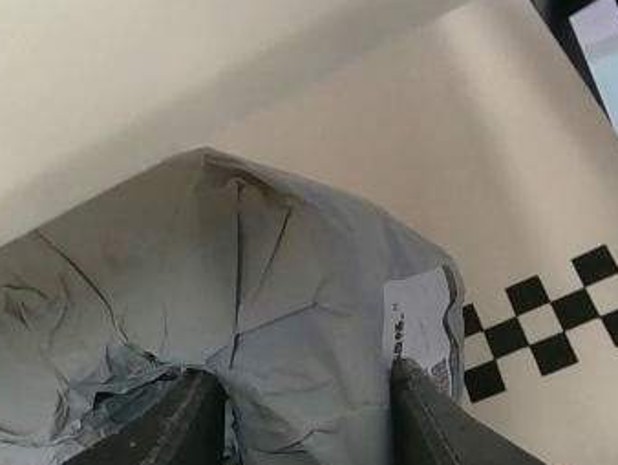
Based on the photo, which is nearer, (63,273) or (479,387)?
(63,273)

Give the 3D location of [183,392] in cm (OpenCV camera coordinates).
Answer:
(-2.1, 2.7, 11.8)

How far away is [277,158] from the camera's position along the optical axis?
0.33 meters

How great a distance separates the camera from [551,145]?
271 mm

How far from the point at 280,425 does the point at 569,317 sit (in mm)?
144

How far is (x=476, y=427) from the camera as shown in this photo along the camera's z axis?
0.10 metres

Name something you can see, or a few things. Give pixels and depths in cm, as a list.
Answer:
- roll [213, 326]: 12.0 cm

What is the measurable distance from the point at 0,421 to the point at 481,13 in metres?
0.27

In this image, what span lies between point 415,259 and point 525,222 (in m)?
0.11

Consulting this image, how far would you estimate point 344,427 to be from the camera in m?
0.12

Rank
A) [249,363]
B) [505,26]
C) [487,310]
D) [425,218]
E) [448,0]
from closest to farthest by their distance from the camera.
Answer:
[448,0], [249,363], [487,310], [425,218], [505,26]

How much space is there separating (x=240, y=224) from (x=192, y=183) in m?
0.01

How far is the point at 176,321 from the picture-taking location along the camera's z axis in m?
0.12

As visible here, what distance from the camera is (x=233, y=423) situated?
127 millimetres

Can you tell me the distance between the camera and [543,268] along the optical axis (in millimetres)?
244

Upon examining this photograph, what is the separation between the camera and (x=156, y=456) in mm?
90

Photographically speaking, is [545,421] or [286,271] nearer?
[286,271]

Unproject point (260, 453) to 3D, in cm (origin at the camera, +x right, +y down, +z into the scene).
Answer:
(-0.8, 3.7, 11.8)
